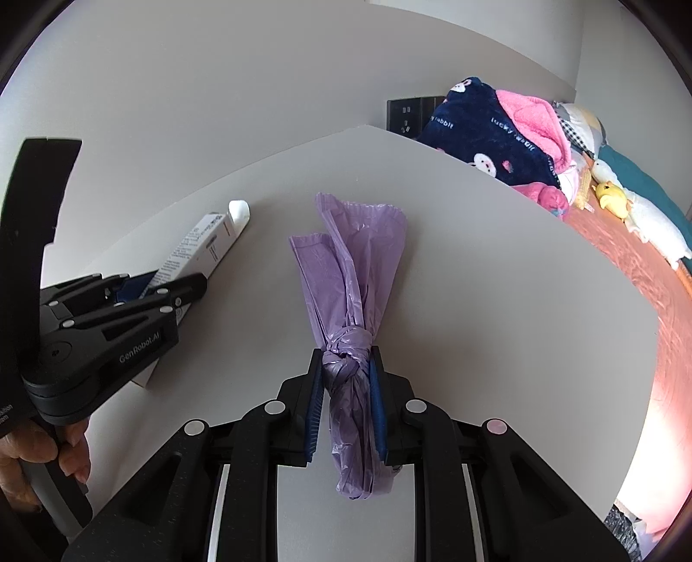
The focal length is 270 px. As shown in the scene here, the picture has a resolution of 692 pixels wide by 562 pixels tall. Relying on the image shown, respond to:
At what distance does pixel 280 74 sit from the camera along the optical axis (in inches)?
9.31

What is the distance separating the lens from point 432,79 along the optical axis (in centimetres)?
37.1

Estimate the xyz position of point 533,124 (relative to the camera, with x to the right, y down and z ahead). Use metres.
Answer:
(0.310, -0.276, 0.292)

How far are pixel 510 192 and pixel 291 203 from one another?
23.8 cm

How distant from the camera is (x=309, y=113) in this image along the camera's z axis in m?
0.301

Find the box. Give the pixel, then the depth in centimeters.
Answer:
(203, 247), 17.1 centimeters

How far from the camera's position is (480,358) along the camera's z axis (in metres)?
0.137

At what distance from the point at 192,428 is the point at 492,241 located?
0.748ft

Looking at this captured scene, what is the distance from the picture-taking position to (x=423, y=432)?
0.064m

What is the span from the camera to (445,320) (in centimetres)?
15.4

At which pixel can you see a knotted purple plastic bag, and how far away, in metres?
[350,268], 0.135 metres

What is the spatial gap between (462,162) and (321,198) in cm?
22.5

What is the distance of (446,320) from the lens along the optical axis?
15.4 cm

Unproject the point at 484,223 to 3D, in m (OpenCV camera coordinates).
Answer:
(0.122, -0.060, 0.208)

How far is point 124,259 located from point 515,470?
1.106ft

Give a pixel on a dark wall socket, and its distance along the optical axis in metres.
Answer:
[407,115], 0.396 metres

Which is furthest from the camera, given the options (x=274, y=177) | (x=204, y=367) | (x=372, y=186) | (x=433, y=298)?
(x=274, y=177)

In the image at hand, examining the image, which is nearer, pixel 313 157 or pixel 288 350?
pixel 288 350

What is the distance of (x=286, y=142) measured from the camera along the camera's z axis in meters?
0.312

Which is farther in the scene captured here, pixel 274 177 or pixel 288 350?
pixel 274 177
